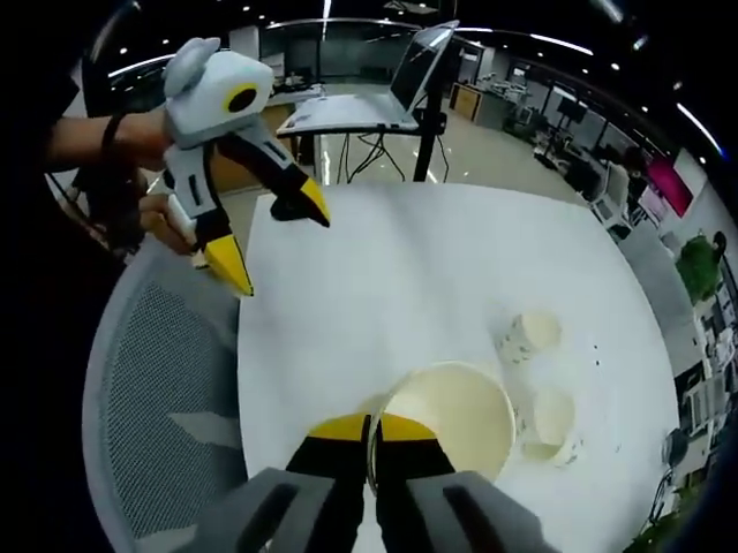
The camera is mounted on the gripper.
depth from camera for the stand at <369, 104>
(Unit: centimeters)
45.1 centimeters.
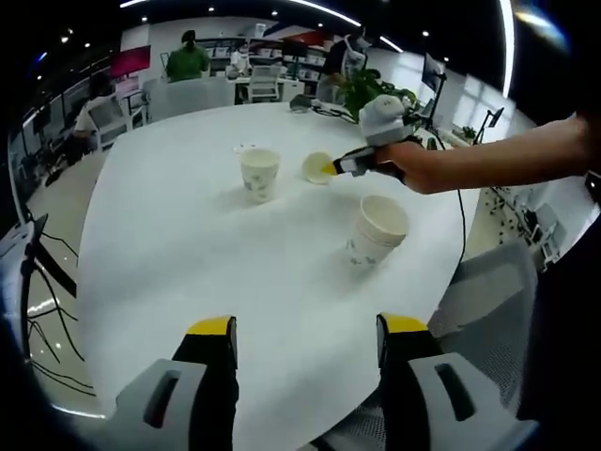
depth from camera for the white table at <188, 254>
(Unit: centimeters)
27.1 centimeters.
